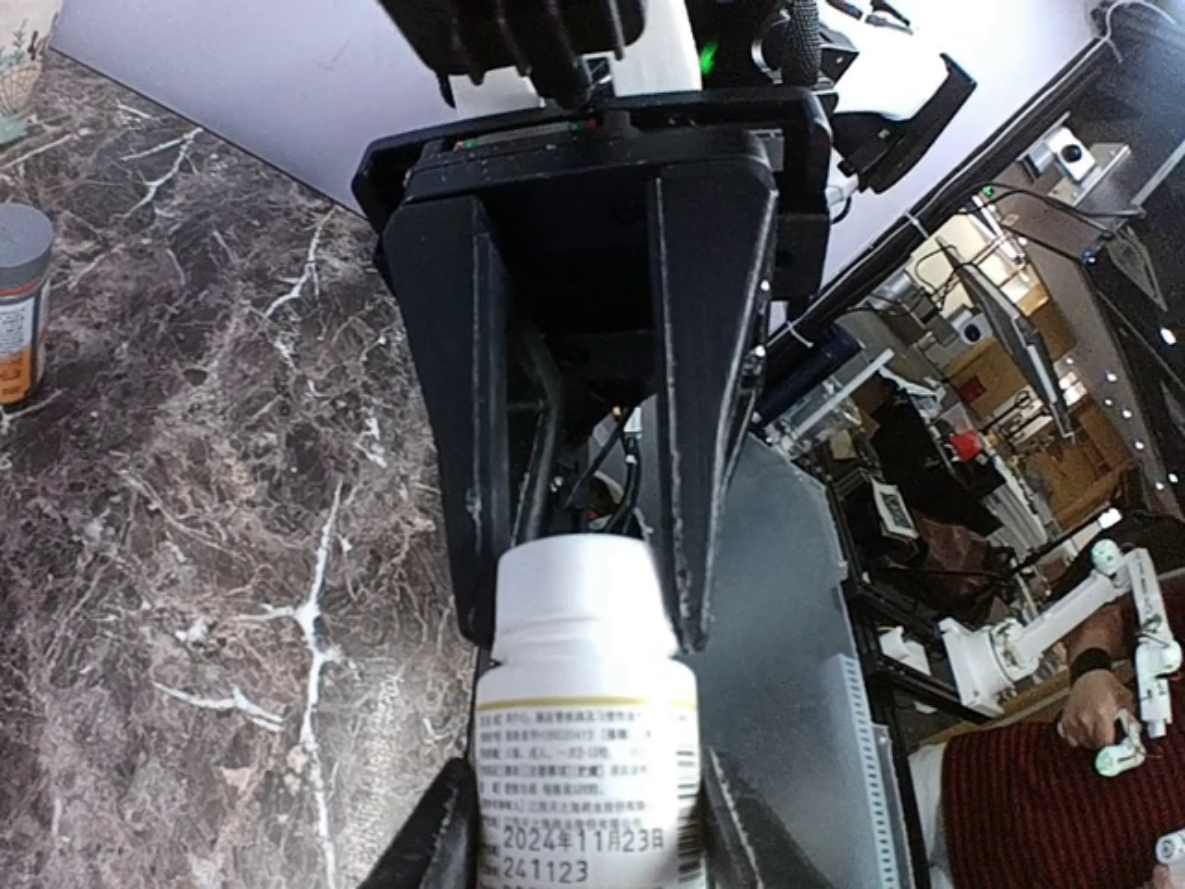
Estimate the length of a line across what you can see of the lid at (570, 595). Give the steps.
True span ≈ 2.5 cm
Edges: (497, 597), (660, 593)
Apparent span = √((660 - 497)² + (597 - 593)²) = 163 px
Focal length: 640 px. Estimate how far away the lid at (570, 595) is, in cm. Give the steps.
Distance from the camera = focal length · true span / apparent span = 640 · 2.5 / 163 = 9.8 cm
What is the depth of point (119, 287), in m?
0.361
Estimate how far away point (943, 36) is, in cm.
48.8
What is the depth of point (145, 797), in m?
0.217
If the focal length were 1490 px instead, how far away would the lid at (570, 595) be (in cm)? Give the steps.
Distance from the camera = focal length · true span / apparent span = 1490 · 2.5 / 163 = 22.9 cm
